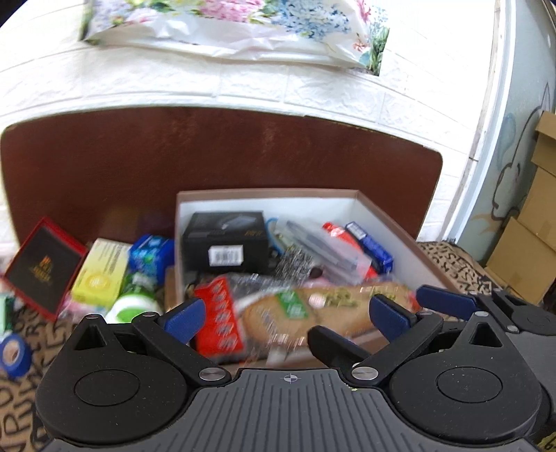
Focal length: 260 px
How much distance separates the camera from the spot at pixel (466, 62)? Around 17.1 in
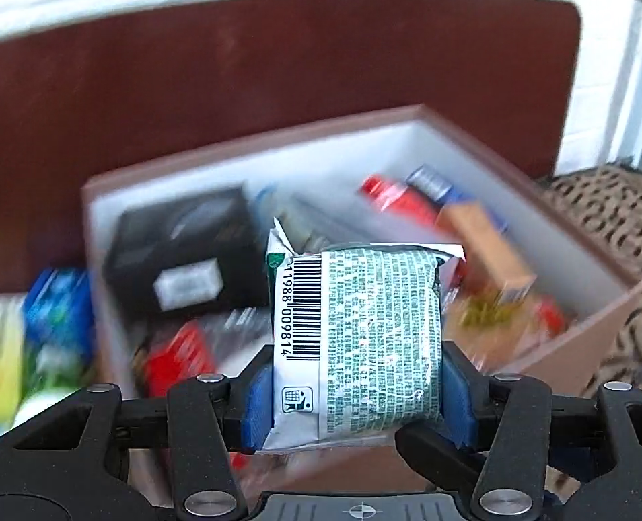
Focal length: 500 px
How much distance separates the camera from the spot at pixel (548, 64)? Around 19.7 in
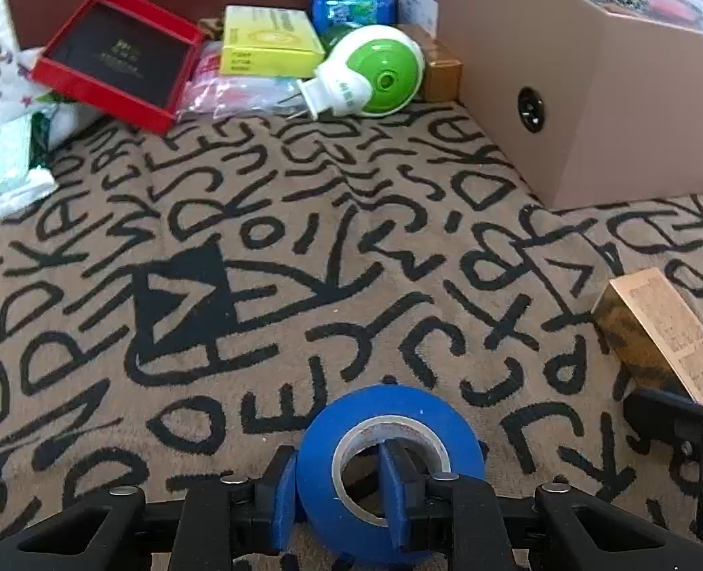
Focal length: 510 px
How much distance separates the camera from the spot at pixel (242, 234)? Around 9.5 in
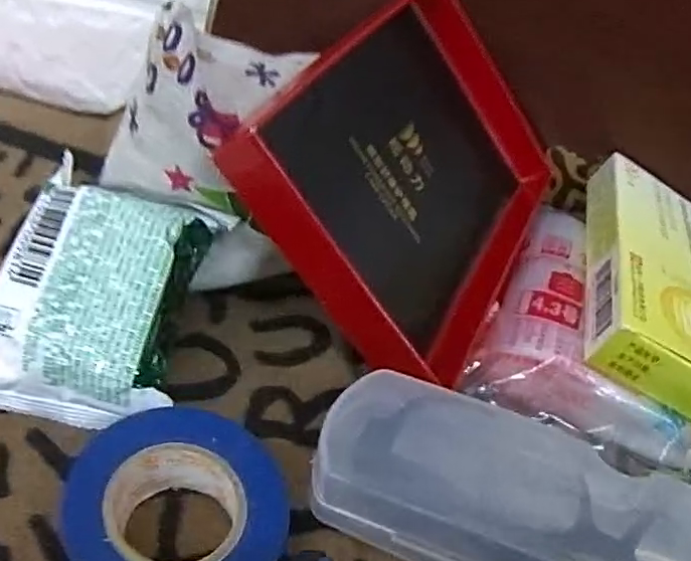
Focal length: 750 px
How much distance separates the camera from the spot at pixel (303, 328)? Around 9.7 in
